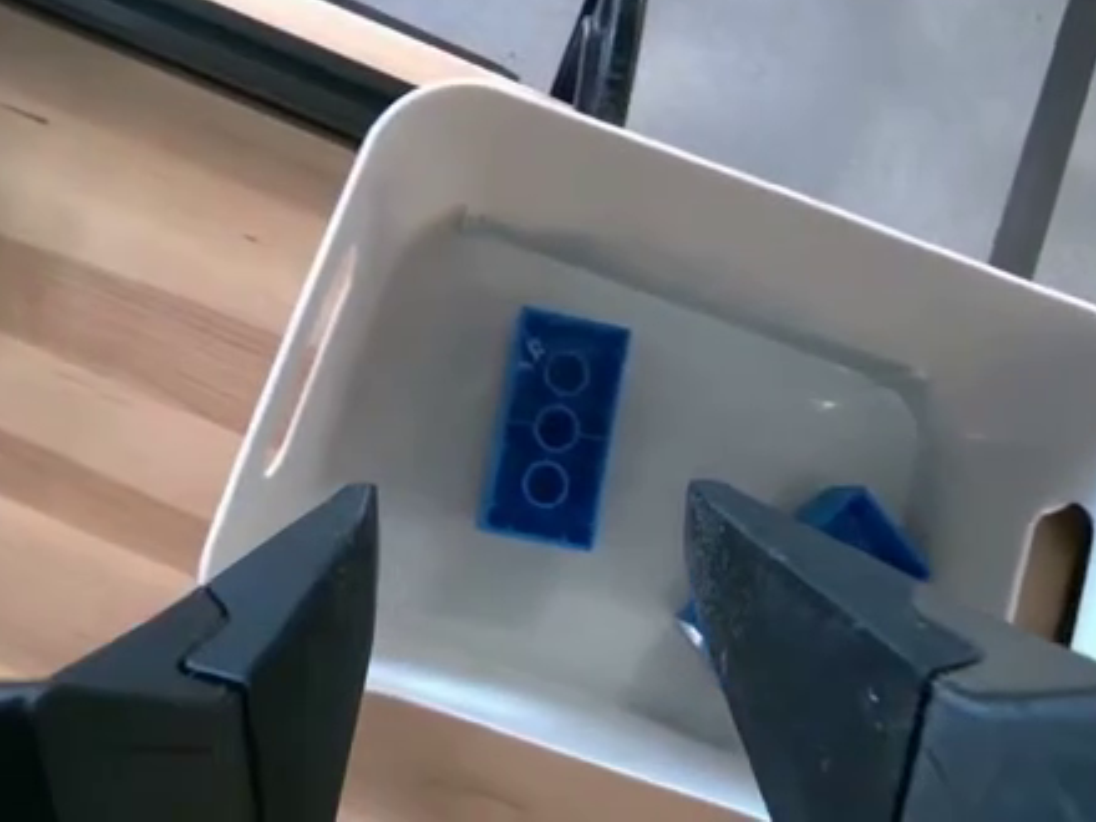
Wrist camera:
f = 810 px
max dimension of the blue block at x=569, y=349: 66 mm
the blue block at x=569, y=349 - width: 33 mm
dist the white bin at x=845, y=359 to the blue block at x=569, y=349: 93 mm
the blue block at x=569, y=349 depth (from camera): 240 mm
